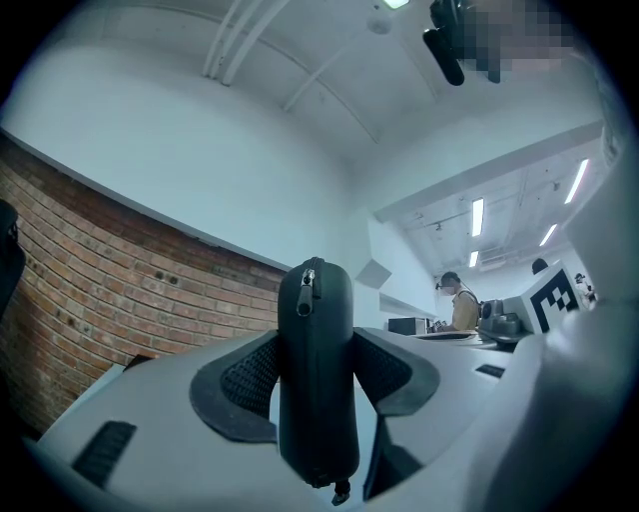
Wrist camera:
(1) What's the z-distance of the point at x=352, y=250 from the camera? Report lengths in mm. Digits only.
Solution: 1314
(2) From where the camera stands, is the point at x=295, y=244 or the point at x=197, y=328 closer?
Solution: point at x=197, y=328
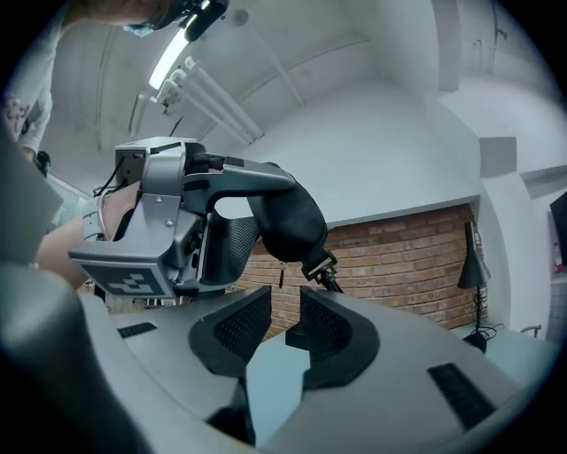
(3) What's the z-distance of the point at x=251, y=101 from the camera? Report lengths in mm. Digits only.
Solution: 1312
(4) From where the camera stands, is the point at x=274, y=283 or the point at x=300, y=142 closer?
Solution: point at x=274, y=283
